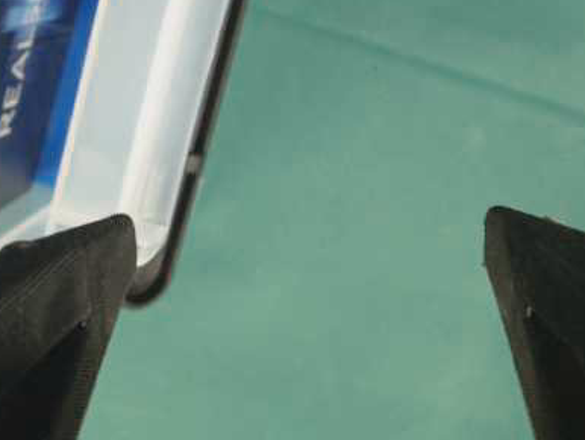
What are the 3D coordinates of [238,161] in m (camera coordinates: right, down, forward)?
(-0.022, -0.023, 0.395)

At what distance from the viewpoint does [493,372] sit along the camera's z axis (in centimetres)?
40.4

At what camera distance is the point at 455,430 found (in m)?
0.412

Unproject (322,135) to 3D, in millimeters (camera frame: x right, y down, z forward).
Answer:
(12, -33, 389)

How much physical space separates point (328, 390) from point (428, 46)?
148 mm

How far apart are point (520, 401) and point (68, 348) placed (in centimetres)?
30.1

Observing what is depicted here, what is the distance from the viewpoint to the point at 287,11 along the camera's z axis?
0.378 meters

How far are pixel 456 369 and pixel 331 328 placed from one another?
54 millimetres

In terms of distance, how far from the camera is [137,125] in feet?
0.731

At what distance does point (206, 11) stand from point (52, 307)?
0.110m

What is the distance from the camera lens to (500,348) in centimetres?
40.2

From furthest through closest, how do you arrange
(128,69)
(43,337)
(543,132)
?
(543,132)
(128,69)
(43,337)

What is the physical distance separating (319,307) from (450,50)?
11.7 cm

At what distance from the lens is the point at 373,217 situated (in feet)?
1.295

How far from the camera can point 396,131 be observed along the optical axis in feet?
1.263

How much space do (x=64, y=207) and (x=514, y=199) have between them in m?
0.211

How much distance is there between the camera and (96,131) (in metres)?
0.223

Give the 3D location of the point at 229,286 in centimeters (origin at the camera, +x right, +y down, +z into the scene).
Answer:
(-2.6, 2.7, 40.8)

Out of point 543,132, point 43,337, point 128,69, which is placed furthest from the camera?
point 543,132

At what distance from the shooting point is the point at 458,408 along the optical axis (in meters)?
0.410

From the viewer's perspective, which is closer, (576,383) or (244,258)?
(576,383)

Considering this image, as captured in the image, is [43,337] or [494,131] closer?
[43,337]

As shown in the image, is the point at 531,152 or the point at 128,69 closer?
the point at 128,69
